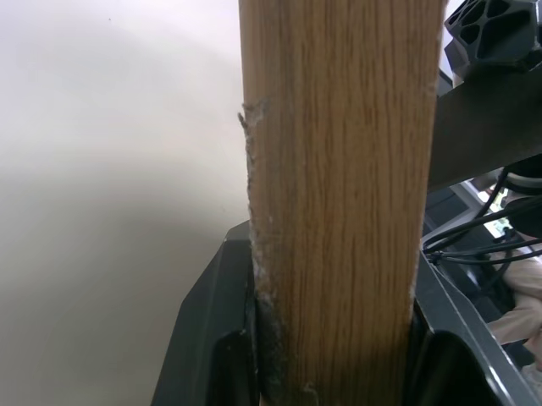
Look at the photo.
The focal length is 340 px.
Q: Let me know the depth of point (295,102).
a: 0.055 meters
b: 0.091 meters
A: a
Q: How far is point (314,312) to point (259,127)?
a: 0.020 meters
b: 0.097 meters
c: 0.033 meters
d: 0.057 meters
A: c
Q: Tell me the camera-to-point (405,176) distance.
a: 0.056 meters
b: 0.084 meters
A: a
